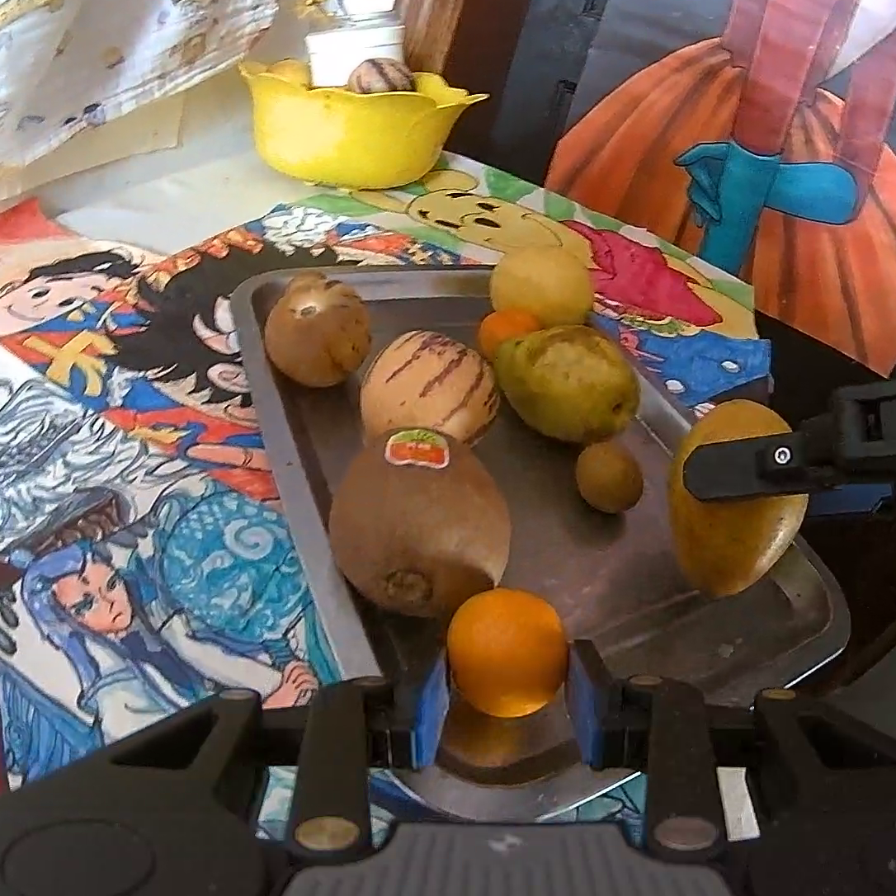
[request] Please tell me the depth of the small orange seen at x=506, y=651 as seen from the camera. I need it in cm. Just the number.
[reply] 13.8
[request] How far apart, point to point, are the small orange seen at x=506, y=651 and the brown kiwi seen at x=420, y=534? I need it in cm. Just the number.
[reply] 4.3
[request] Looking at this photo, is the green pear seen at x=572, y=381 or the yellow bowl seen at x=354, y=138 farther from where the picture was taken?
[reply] yellow bowl
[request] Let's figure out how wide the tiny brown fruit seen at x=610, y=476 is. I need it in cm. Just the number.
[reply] 2.7
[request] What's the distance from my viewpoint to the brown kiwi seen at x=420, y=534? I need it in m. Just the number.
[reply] 0.163
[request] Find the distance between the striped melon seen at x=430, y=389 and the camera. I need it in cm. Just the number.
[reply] 21.4
